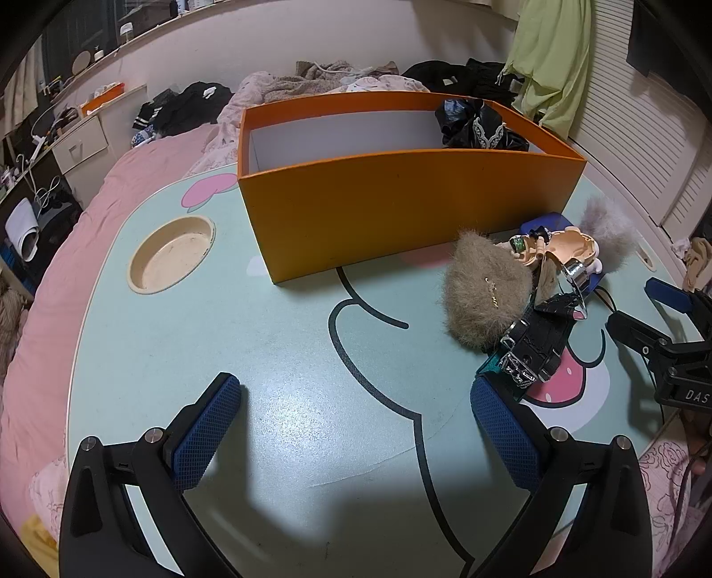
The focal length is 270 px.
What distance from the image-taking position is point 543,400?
0.336 feet

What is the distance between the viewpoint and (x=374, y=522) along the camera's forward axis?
77 mm

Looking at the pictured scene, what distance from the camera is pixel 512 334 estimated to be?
0.311 feet

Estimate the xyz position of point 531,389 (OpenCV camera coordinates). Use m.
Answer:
(0.086, 0.044, 0.106)

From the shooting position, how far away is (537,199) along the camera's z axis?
0.15 metres

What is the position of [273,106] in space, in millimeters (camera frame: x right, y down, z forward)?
(-60, -143, 160)

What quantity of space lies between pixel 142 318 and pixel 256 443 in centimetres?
10.6

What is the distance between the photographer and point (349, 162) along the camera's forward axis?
97mm

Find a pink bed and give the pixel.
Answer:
(40, 356)

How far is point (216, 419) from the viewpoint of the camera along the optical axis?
0.08 meters

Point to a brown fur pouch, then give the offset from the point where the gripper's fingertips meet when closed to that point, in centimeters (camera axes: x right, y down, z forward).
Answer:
(485, 294), offset (5.5, -3.6, -2.6)

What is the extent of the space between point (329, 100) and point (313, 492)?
0.24 metres

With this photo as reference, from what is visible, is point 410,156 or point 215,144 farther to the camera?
point 215,144

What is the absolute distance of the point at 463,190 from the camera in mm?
127

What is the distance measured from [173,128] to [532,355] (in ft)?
4.28

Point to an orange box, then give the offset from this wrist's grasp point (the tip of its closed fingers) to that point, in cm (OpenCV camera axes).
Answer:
(401,200), offset (2.2, -8.1, -0.8)

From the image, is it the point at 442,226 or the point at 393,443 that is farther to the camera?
the point at 442,226

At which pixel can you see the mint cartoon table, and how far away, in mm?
[276, 356], 119 mm

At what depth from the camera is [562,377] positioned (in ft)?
0.36

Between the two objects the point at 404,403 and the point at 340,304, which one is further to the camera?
the point at 340,304

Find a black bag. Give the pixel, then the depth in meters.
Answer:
(483, 127), 0.169 meters

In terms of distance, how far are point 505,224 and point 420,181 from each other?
0.294ft
